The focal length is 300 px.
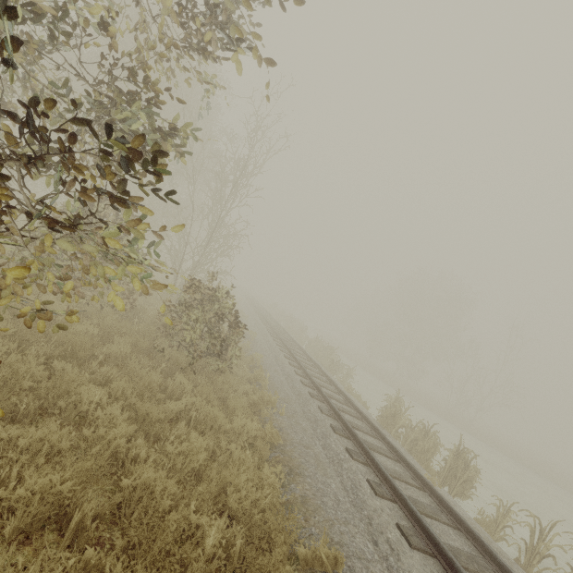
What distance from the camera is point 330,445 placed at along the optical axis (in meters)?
6.56

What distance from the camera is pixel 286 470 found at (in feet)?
17.0

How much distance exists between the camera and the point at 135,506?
323cm

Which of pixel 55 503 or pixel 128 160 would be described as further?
pixel 55 503

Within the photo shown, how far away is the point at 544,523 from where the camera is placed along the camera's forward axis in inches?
544

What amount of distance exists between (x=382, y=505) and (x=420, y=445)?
6497mm

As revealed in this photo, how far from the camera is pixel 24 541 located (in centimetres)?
263

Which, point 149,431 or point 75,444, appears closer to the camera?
point 75,444

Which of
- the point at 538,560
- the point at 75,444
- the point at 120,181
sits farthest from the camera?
the point at 538,560

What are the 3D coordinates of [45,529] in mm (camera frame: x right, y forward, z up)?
(-2172, 2664, -2189)

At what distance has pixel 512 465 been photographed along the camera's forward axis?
25745mm

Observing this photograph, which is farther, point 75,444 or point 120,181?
point 75,444

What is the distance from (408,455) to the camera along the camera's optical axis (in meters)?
9.44

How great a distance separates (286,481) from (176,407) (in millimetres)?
2271

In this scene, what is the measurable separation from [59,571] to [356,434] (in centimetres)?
613

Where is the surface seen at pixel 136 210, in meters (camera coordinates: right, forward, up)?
(-1.33, 2.60, 0.67)

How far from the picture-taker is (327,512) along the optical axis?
4410 millimetres

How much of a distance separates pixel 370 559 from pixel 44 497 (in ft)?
12.8

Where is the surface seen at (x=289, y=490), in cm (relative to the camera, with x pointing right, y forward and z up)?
(5, 472, -323)

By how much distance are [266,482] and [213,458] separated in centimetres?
99

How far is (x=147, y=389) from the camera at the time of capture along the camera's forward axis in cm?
512

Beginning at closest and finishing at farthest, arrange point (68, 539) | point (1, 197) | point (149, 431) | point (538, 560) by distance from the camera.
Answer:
point (1, 197) → point (68, 539) → point (149, 431) → point (538, 560)
